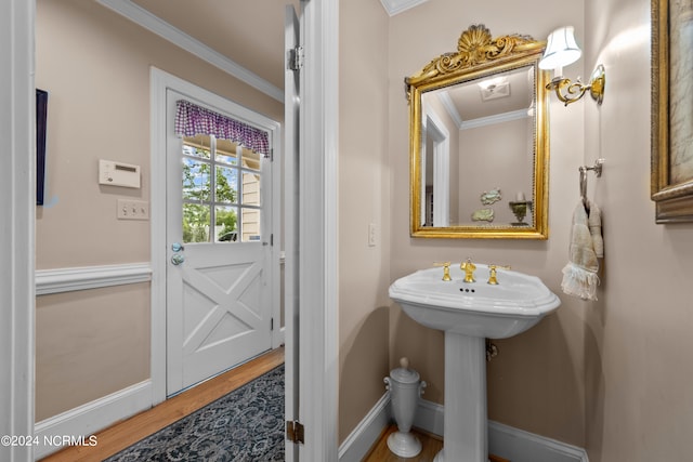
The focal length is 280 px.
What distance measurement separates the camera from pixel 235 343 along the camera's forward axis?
2.35 m

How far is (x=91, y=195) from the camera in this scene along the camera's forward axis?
1.58 meters

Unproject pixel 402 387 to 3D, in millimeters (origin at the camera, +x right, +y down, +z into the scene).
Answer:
(290, 818, 1465)

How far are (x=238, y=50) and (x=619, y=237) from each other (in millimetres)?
2505

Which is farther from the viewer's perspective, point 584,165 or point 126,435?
point 126,435

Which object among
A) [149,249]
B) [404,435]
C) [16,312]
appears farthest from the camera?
[149,249]

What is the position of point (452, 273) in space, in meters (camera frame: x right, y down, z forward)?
(0.55, 0.22, 1.48)

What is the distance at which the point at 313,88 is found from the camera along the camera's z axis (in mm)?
1117

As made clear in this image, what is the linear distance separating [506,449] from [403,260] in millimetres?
1059

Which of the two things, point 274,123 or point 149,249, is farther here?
point 274,123

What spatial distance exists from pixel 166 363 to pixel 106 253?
0.82 m

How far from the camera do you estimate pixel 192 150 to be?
2090 mm

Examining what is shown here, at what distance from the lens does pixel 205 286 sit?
7.08 ft

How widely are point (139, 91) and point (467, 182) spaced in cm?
209

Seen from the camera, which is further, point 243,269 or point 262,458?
point 243,269

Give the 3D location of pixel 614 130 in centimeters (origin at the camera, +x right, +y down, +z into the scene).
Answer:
(87, -33, 91)

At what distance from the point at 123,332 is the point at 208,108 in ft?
5.38

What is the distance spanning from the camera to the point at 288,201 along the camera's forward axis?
3.88 ft

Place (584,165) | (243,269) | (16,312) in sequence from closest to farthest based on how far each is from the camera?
(16,312) < (584,165) < (243,269)

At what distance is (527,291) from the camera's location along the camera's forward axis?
1.21m

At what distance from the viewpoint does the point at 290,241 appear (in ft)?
3.87

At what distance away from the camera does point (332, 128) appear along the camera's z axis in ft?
3.78

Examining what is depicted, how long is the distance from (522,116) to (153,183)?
2184 millimetres
